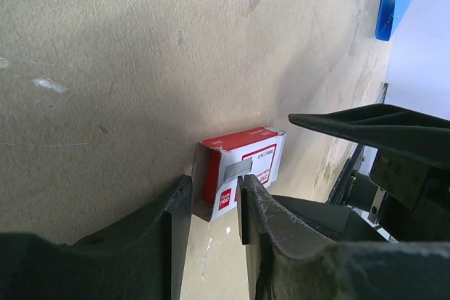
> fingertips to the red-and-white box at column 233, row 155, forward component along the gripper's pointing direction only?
Roughly 0.5 in.
